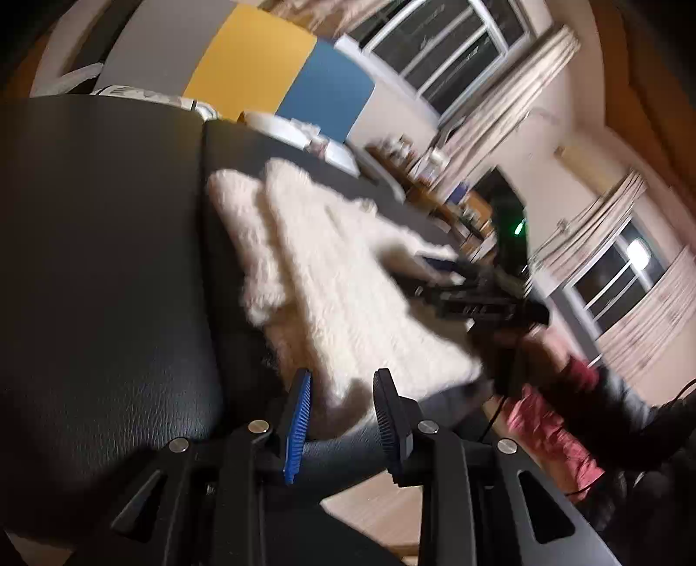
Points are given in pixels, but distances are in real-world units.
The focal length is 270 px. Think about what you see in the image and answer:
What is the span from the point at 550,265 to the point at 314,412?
3339 millimetres

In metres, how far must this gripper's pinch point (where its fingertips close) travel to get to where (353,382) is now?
0.008

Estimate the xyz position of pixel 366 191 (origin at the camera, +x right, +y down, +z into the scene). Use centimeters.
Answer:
(5.0, -24.1, 53.7)

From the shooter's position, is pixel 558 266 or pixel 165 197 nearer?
pixel 165 197

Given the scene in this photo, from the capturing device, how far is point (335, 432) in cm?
12.4

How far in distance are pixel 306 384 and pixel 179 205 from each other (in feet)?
0.587

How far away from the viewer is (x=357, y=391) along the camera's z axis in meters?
0.132

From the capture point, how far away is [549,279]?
2.388m

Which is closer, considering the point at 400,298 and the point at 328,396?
the point at 328,396

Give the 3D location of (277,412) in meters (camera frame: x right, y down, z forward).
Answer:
(-0.024, 0.040, 0.091)

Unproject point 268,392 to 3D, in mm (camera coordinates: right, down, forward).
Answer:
(-39, 47, 134)

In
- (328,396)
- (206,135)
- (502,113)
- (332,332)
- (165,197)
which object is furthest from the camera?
(502,113)

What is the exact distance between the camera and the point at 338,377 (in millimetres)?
129

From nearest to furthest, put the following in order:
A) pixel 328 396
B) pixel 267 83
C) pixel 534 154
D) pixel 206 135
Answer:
pixel 328 396 < pixel 206 135 < pixel 267 83 < pixel 534 154

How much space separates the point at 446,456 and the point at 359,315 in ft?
0.368

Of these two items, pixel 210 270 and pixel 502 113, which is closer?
pixel 210 270

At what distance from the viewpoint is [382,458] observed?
0.151 meters

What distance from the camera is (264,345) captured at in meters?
0.153

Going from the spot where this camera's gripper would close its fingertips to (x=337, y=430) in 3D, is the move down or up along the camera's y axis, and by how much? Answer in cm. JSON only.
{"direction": "down", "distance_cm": 2.8}

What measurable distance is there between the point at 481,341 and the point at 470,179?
2.390m

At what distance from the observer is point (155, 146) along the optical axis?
204 mm

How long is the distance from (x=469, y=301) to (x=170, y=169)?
302 millimetres

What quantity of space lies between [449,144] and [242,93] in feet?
4.756

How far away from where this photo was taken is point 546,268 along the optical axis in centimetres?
241.3

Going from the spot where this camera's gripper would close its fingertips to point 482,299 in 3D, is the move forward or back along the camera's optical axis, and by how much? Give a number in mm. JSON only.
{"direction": "forward", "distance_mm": 76}

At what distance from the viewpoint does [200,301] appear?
5.69 inches

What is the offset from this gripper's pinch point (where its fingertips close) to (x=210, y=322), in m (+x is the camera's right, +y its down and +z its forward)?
(-0.075, -0.024, 0.010)
